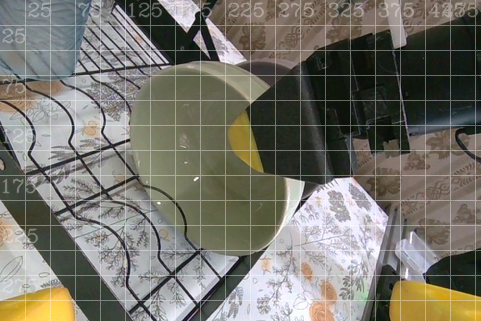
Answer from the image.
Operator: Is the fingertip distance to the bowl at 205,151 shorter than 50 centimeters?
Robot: Yes.
